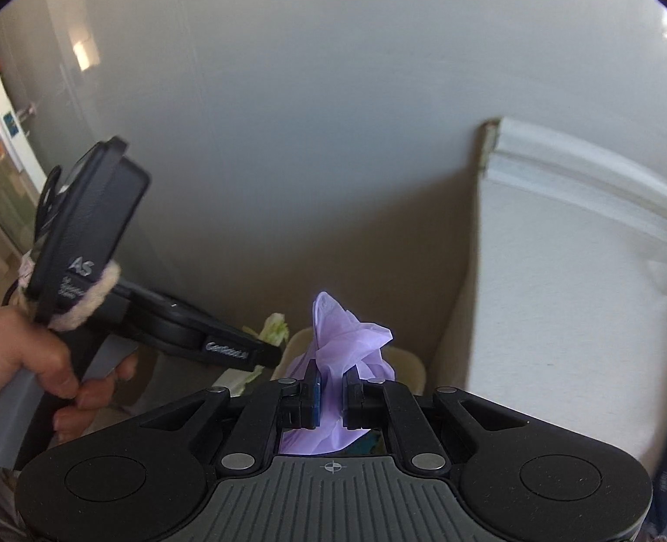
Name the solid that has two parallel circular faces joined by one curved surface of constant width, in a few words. A cylinder.
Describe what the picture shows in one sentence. A black gripper holds a crumpled, thin purple item in front of a pale container, while a hand at the left holds a black and grey device near a glossy grey wall.
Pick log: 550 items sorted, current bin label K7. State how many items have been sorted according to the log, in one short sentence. The log says 550 items have been sorted.
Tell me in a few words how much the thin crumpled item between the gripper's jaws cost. Can't tell from the photo.
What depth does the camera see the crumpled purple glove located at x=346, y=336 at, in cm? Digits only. 12.9
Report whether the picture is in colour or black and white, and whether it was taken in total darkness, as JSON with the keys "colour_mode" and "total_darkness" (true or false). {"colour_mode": "colour", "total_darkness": false}
